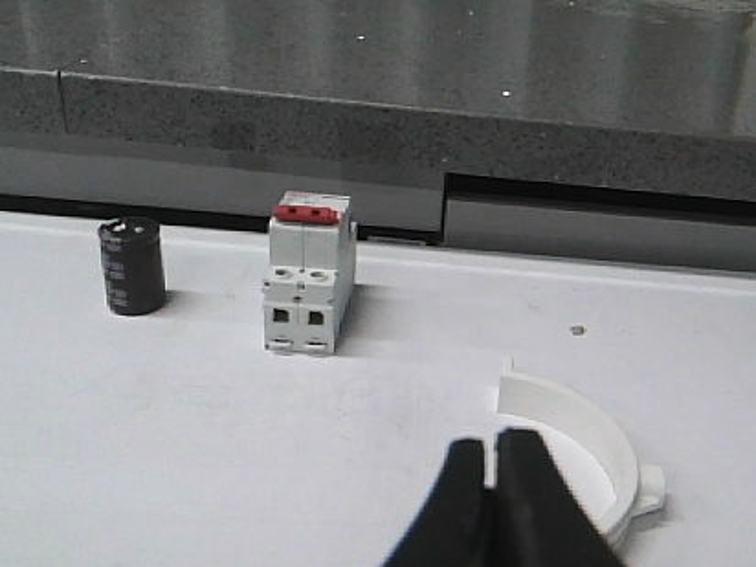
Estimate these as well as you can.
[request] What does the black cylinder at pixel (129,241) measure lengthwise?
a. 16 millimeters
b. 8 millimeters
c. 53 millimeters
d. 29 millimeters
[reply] c. 53 millimeters
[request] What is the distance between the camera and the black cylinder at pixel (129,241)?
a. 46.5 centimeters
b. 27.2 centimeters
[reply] a. 46.5 centimeters
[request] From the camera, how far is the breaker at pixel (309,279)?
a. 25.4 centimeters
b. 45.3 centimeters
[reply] b. 45.3 centimeters
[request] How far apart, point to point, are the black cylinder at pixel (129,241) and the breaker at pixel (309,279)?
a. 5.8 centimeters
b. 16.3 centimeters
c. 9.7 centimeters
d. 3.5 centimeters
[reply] c. 9.7 centimeters
